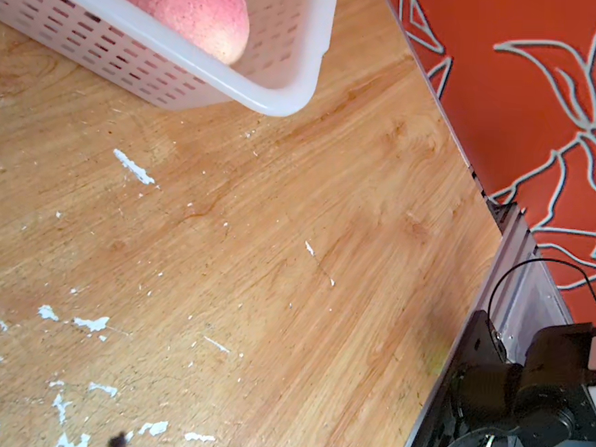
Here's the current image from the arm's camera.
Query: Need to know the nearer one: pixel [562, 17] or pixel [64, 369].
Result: pixel [64, 369]
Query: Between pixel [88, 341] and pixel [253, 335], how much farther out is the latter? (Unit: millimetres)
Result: roughly 61 mm
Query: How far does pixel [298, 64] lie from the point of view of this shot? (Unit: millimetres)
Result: roughly 259 mm
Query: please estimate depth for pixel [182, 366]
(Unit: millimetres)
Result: roughly 294 mm
